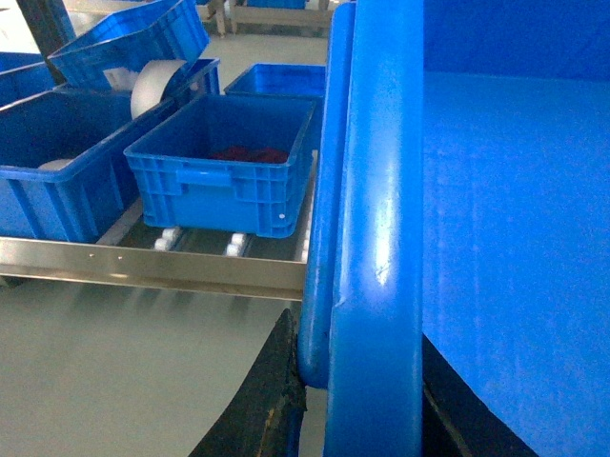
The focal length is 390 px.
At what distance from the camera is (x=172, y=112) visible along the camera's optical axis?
1.082 m

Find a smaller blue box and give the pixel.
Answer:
[225,158]

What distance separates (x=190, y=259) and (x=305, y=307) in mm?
665

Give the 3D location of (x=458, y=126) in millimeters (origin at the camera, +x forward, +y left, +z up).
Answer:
(272, -102, 79)

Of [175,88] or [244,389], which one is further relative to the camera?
[175,88]

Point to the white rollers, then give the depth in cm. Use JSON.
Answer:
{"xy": [166, 237], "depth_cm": 77.6}

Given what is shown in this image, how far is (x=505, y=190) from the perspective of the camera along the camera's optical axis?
0.248 metres

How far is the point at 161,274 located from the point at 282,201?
0.878 feet

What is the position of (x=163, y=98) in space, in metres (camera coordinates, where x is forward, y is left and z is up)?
(1.050, 0.410, 0.380)

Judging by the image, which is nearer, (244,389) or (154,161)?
(244,389)

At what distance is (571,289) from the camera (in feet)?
0.760

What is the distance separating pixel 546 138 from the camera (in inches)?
10.12

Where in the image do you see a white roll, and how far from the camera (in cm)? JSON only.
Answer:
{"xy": [157, 80], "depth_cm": 101.5}

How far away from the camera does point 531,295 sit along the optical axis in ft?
0.746

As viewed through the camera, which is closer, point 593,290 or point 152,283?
point 593,290

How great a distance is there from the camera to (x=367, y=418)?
2.55 inches

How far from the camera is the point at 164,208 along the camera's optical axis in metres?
0.764

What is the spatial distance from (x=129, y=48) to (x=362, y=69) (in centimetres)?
121.0

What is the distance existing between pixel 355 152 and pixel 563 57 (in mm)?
273

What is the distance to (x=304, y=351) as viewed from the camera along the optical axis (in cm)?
7.8
